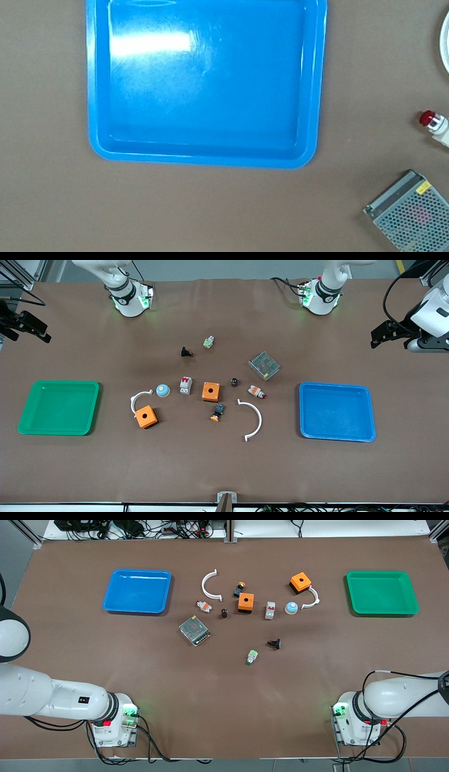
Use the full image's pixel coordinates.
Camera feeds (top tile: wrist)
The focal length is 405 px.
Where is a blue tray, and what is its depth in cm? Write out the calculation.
Position in the image: (206, 68)
Opposite edges: (88, 66), (322, 75)
Span in pixels = sqrt((322 - 88)^2 + (75 - 66)^2) = 234 px
True span ≈ 33.5 cm
Distance from the camera = focal length * true span / span in pixels = 405 * 33.5 / 234 = 58.0 cm
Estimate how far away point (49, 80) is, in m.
0.607
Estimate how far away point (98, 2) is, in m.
0.565
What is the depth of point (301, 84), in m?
0.596
